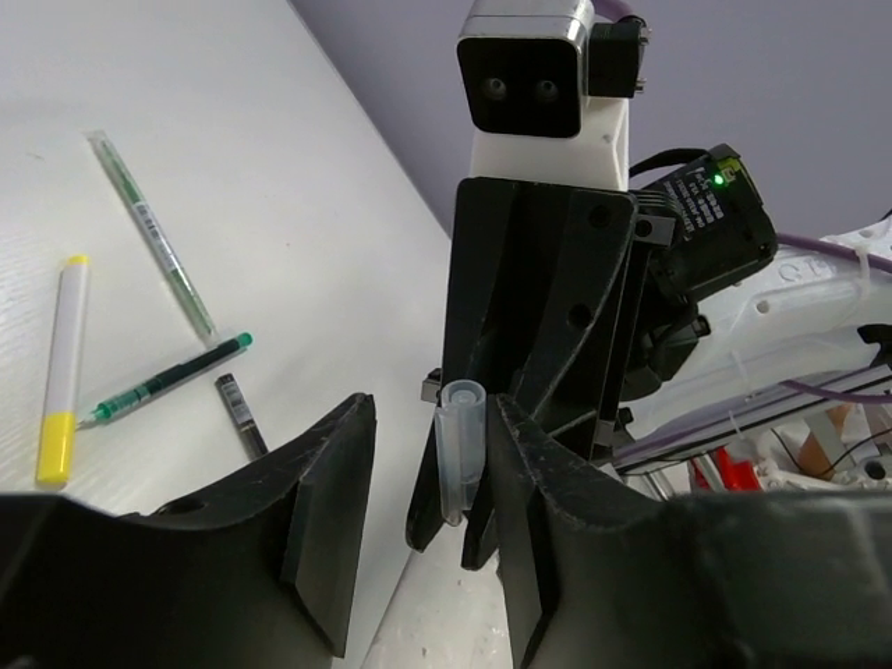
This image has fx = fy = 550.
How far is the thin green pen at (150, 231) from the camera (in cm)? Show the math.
True size ≈ 15.5 cm
Opposite edges: (94, 131), (214, 343)
Size in pixels = sqrt((214 - 94)^2 + (343 - 131)^2) = 244 px
Distance = focal length * true size / size in pixels = 550 * 15.5 / 244 = 34.9 cm
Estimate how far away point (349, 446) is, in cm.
11.1
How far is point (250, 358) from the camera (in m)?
0.365
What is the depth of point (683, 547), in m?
0.033
